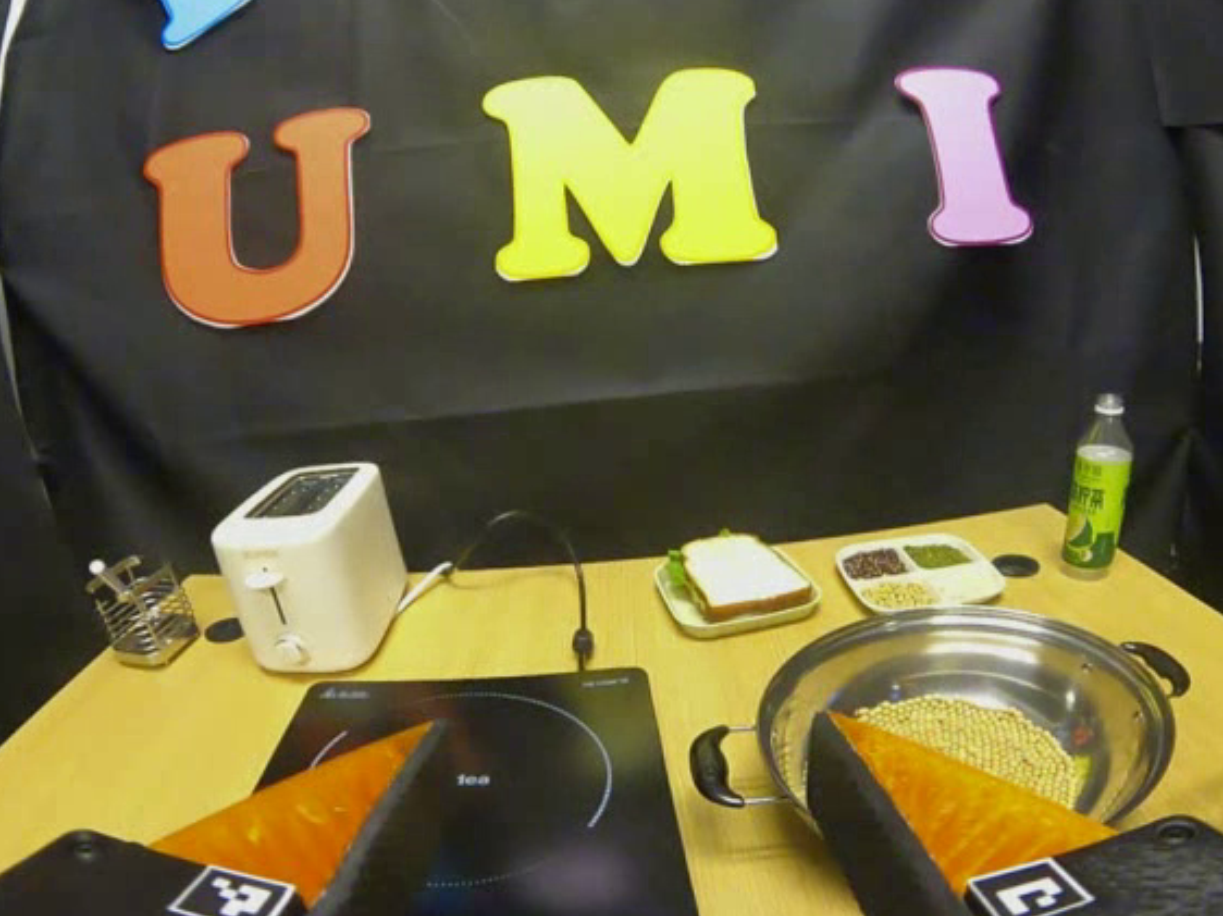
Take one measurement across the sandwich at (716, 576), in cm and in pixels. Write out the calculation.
Actual span ≈ 11.3 cm
Endpoints: (676, 584), (791, 564)
Span in the image = √((791 − 676)² + (584 − 564)²) = 117 px
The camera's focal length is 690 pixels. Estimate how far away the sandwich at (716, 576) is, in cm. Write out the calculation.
Distance from the camera = focal length × actual span ÷ span in the image = 690 × 11.3 ÷ 117 = 66.6 cm
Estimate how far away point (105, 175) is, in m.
0.641
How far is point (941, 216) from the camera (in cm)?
79.9
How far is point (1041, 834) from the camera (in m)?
0.082
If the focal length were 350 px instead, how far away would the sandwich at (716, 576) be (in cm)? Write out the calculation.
Distance from the camera = focal length × actual span ÷ span in the image = 350 × 11.3 ÷ 117 = 33.8 cm
